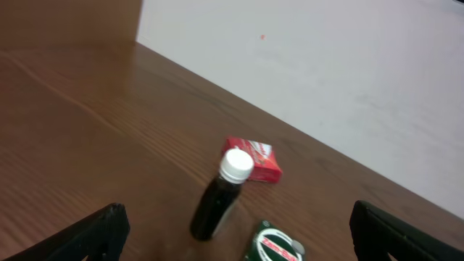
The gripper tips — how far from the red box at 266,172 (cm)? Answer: Estimated at 28.8 centimetres.
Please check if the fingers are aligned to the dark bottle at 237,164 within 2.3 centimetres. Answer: No.
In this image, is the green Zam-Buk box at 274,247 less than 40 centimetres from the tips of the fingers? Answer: Yes.
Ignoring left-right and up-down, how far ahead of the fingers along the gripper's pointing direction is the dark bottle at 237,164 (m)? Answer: It's 0.114 metres.
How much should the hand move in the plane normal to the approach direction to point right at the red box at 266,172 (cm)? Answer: The alignment correction needed for the red box at 266,172 in the gripper's frame is 5.2 centimetres right and 15.3 centimetres down.
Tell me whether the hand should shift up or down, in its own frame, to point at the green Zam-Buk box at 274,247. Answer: Go down.
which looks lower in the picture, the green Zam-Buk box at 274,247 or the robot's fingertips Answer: The green Zam-Buk box at 274,247 is lower in the picture.
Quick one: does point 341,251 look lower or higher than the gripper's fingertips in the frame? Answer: In the frame, point 341,251 appears lower than the gripper's fingertips.
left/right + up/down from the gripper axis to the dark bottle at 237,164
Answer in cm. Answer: The gripper should go 0.4 centimetres right and 5.3 centimetres down.
